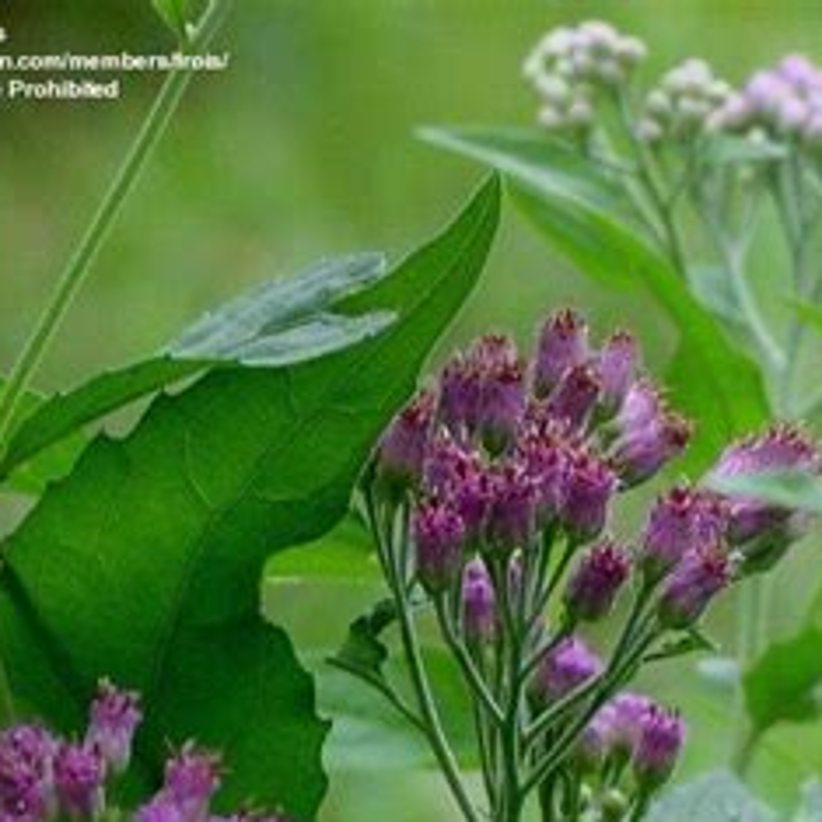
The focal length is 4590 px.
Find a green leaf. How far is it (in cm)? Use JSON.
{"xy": [211, 540], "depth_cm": 50.6}
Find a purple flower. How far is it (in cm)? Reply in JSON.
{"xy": [645, 435], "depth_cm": 50.4}
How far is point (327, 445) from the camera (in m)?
0.496
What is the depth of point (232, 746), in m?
0.506
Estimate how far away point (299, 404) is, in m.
0.498
